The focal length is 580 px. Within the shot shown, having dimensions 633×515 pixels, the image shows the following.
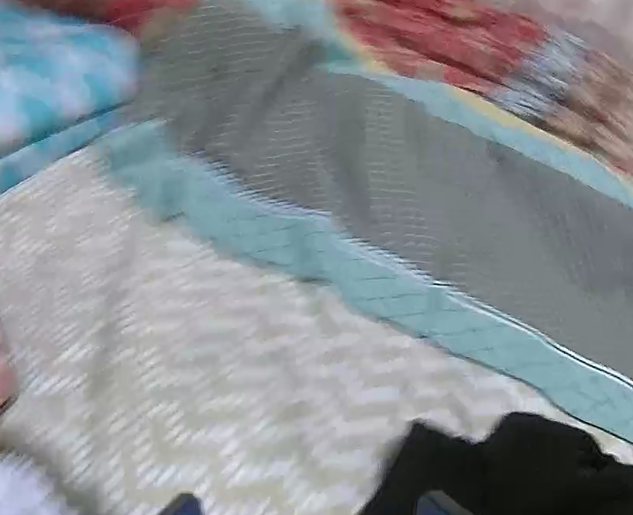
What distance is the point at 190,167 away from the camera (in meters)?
0.59

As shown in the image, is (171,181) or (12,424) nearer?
(12,424)

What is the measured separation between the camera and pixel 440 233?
0.60 m

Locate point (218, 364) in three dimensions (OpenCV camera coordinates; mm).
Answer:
(-68, 73, 393)

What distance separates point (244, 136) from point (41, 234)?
251mm

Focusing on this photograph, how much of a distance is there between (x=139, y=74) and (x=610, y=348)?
59.9 centimetres

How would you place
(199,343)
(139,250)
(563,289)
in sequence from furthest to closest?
(563,289)
(139,250)
(199,343)

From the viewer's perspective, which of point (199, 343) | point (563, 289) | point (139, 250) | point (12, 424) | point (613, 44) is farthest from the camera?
point (613, 44)

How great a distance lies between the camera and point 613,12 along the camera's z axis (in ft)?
3.54

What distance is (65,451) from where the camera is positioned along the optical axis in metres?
0.29

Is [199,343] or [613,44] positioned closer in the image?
[199,343]

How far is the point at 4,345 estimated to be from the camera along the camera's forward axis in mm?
351

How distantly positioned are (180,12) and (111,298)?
0.40 m

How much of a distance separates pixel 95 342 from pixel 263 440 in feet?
0.45

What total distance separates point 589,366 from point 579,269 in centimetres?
14.5

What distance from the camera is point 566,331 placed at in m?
0.54

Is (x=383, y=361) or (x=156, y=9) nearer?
(x=383, y=361)

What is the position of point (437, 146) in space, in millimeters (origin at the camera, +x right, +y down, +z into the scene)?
(139, -132, 665)

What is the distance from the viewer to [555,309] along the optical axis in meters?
0.56

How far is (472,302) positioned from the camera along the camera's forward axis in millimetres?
535

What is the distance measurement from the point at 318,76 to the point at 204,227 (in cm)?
26.9

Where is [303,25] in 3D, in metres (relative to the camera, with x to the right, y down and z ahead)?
(-0.016, -0.298, 0.701)

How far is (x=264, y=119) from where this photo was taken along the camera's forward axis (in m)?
0.64
